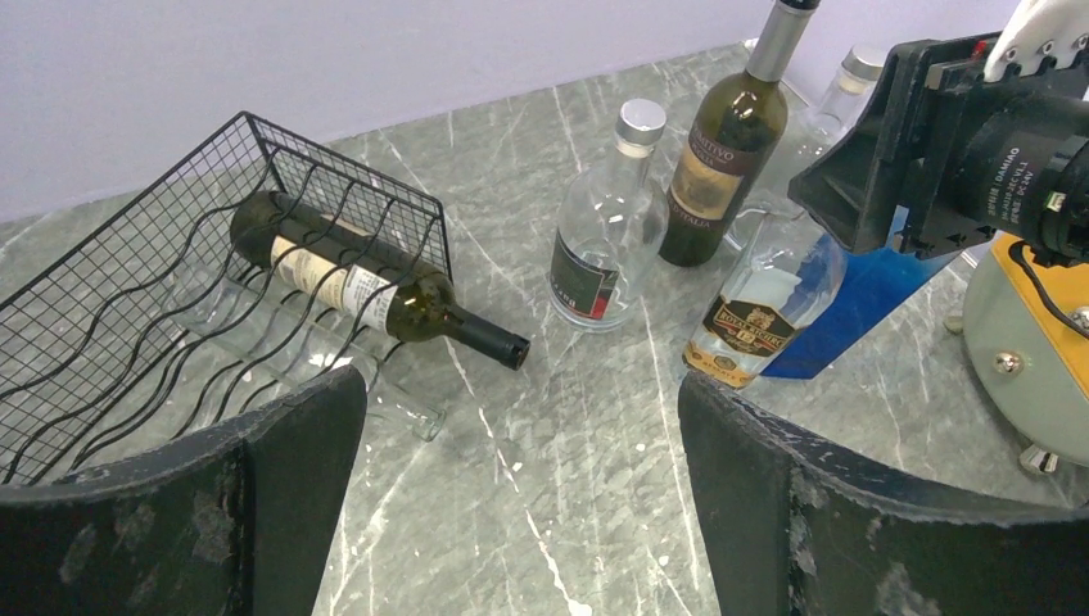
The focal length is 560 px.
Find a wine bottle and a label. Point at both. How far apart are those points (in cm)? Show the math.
Wine bottle: at (414, 311), depth ≈ 48.0 cm
Label: at (583, 282), depth ≈ 48.5 cm
Offset across the image ≈ 14.9 cm
Depth offset = 48.5 − 48.0 = 0.5 cm
Straight-line distance = √(offset across the image² + depth offset²) = √(14.9² + 0.5²) = 14.9 cm
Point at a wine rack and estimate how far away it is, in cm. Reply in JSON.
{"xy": [100, 359], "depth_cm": 49.6}
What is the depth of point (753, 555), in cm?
9.8
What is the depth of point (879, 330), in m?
0.589
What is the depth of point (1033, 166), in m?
0.216
